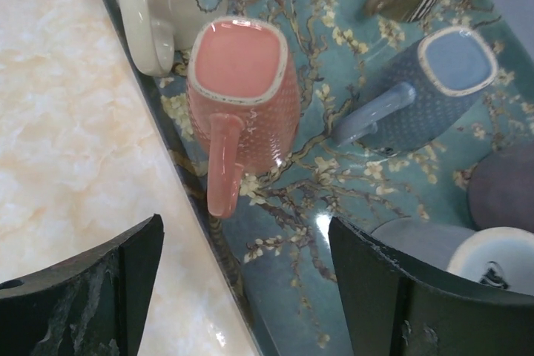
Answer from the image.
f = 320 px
Query: Once the picture is given a quarter turn to the left, is the cup at (506,259) positioned higher or lower than the pink mug at (242,79)?
Result: higher
Query: To place a cup beside the cup at (506,259) on the side away from the pink mug at (242,79), should it go right or left of the cup at (506,259) in the image?
Result: right
